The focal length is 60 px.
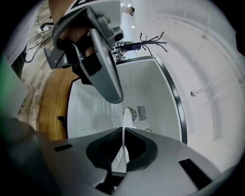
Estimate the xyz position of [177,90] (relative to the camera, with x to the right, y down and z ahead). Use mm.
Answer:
(168, -21, 141)

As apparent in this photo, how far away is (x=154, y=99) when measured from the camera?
27.5 centimetres

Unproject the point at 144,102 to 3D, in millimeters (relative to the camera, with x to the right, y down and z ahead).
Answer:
(138, 31, 359)

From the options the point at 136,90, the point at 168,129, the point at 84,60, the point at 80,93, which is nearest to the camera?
the point at 84,60

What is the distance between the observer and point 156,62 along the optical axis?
19.4 centimetres

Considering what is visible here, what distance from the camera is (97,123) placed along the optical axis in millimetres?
339

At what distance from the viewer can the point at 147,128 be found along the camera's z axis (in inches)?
11.95

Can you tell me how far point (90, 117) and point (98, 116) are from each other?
0.05m

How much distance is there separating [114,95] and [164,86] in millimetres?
198

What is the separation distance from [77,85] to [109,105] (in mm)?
218

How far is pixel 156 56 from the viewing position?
19.9cm

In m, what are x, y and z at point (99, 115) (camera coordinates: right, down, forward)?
(-0.153, 0.116, 0.353)

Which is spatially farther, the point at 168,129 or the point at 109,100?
the point at 168,129

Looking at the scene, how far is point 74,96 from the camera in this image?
0.24 meters

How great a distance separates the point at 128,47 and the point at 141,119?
1.01 meters

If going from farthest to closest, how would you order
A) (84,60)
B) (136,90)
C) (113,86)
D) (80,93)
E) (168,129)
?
(136,90), (80,93), (168,129), (113,86), (84,60)

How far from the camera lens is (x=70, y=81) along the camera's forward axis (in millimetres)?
252

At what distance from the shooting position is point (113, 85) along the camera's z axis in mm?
64

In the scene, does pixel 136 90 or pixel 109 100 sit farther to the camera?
pixel 136 90

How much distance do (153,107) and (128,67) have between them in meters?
0.24

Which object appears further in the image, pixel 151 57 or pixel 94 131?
pixel 94 131

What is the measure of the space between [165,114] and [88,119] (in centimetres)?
39.2

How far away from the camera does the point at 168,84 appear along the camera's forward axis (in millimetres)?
162
